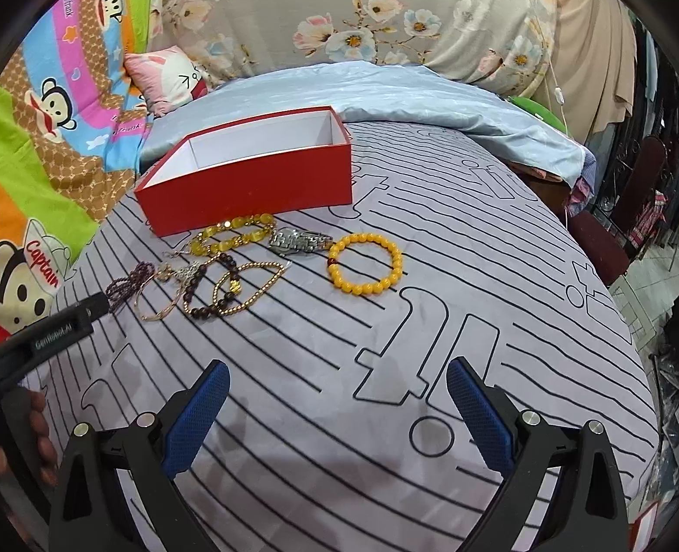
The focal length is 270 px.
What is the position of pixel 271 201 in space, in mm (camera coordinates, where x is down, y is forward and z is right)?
(-75, 257, -68)

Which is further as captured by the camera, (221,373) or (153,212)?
(153,212)

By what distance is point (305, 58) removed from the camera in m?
0.93

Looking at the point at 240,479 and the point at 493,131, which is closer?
the point at 240,479

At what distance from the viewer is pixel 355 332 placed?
0.571 ft

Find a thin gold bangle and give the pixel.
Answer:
(161,306)

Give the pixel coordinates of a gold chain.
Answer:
(250, 286)

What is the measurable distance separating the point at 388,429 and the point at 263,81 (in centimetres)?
121.0

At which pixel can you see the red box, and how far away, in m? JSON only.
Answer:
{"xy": [250, 186], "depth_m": 0.241}

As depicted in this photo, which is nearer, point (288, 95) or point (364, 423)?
point (364, 423)

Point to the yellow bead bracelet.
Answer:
(233, 234)

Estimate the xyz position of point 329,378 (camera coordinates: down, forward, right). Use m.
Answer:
(0.061, 0.153, -0.006)

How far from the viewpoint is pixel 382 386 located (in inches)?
5.80

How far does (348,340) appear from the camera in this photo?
170mm

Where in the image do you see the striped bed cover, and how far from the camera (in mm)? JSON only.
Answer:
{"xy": [424, 343], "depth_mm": 165}

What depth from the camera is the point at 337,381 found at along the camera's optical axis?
0.15m

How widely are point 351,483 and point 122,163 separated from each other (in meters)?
0.68

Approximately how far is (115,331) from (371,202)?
0.931ft

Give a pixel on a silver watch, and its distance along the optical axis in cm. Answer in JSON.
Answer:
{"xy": [300, 242], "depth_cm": 22.5}

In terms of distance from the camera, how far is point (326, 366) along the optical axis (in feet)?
0.52

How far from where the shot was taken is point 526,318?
0.559 feet

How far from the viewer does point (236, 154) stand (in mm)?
376

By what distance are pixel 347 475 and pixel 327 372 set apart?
0.06m
